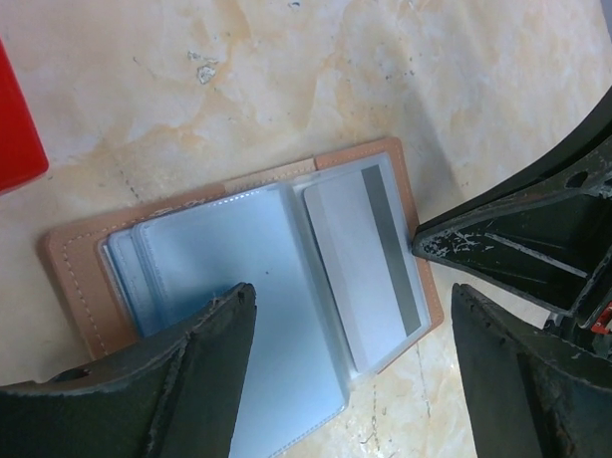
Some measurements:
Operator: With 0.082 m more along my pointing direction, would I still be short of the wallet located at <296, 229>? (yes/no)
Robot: No
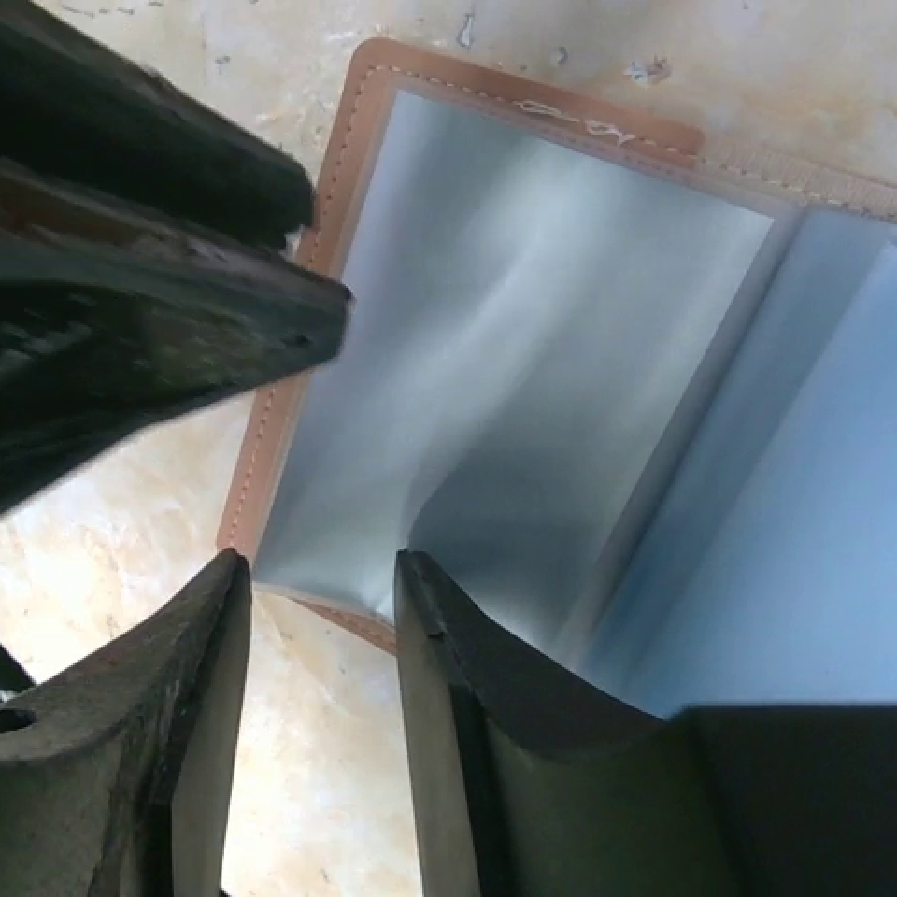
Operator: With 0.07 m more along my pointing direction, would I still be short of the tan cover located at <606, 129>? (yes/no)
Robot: No
